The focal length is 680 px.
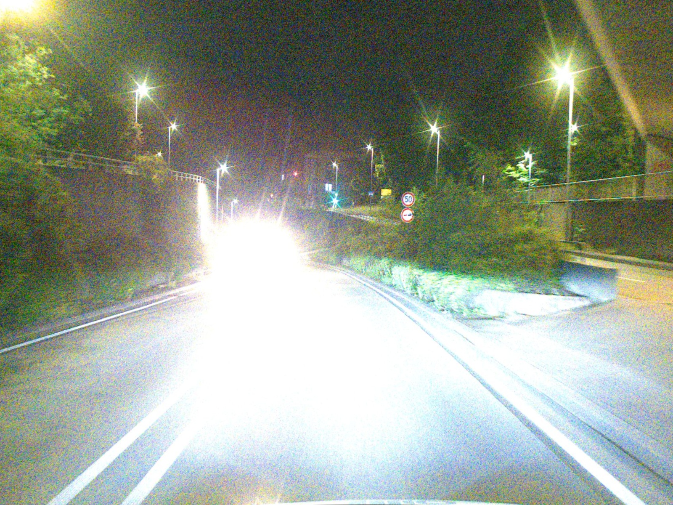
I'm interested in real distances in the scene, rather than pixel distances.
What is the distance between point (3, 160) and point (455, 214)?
472 inches

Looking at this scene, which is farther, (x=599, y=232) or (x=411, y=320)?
(x=599, y=232)

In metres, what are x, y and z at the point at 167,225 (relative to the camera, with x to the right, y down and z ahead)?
(-6.72, -1.03, 27.35)

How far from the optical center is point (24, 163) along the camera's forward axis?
14006 mm

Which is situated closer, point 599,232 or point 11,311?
point 11,311

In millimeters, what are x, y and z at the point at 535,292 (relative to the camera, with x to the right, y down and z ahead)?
(3983, 757, 13425)

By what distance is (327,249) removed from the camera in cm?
6767

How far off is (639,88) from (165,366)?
20.8 metres

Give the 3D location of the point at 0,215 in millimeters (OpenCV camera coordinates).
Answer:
(-6035, -640, 12493)

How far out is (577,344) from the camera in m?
9.27

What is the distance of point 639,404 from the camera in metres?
5.96

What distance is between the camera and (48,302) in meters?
13.6

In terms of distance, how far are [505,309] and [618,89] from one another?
550 inches

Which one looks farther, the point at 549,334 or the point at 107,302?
the point at 107,302

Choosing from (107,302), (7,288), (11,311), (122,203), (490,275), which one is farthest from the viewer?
(122,203)

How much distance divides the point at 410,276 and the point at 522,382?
688 inches

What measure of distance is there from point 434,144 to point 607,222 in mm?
44821

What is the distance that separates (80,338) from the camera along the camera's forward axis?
11568 millimetres

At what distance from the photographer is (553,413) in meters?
6.24

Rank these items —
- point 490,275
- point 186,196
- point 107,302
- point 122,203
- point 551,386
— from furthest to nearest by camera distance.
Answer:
point 186,196, point 122,203, point 107,302, point 490,275, point 551,386

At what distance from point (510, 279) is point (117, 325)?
7.95 m

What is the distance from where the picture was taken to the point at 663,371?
7.08m

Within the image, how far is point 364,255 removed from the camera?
40.4 m
